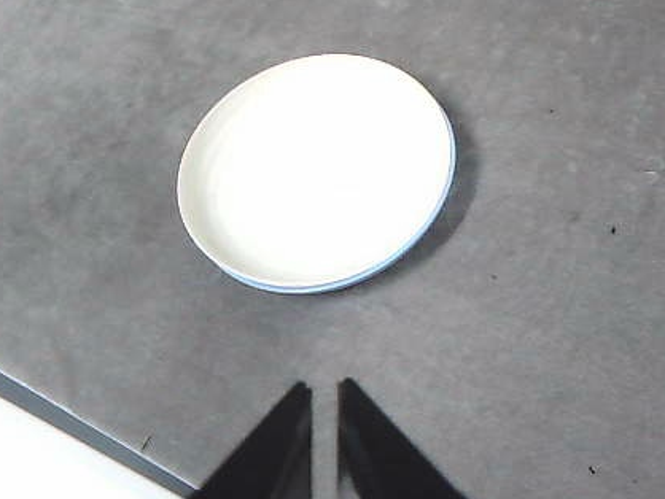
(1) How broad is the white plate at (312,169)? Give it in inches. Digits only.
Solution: 7.8
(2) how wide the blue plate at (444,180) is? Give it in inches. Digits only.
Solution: 7.8
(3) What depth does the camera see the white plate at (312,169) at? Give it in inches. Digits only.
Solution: 21.1
